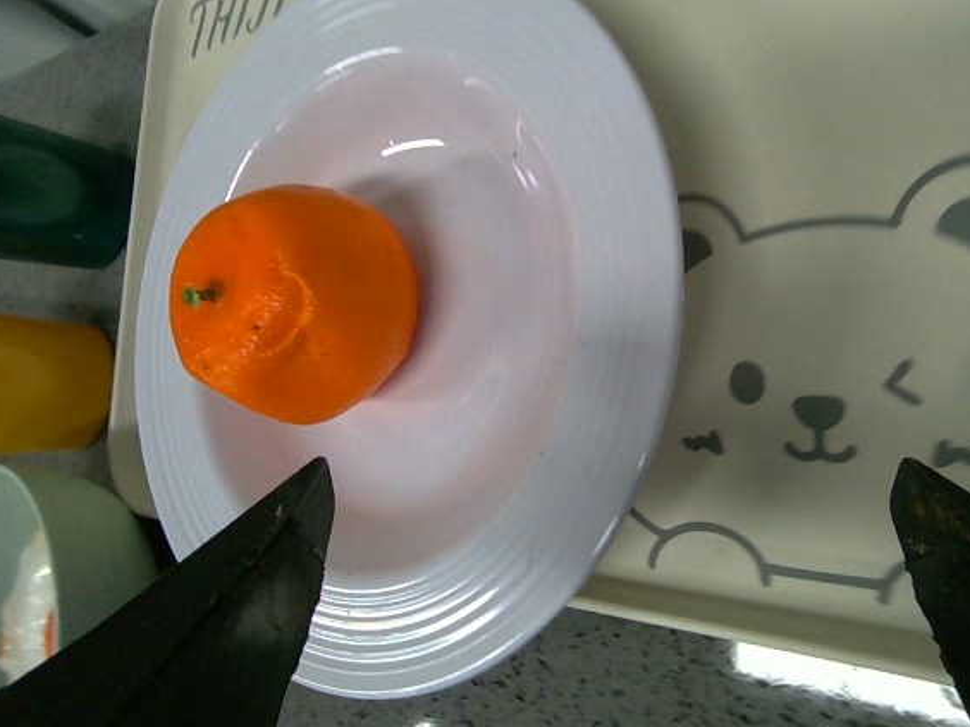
Query: What is the projected distance from the fingertips to the orange seen at <293, 284> along the approach direction?
(a) 0.088 m
(b) 0.057 m
(c) 0.036 m
Result: a
Query: distance left right from fingers to the yellow cup seen at <49, 366>?
(a) 0.239 m to the right
(b) 0.239 m to the left
Result: b
Query: how much left or right till im lined up with the orange seen at <293, 284>
(a) 0.075 m to the right
(b) 0.075 m to the left
Result: b
Query: Along the gripper's forward direction, how far do the fingertips have left to the yellow cup seen at <49, 366>?
(a) 0.188 m
(b) 0.274 m
Result: a
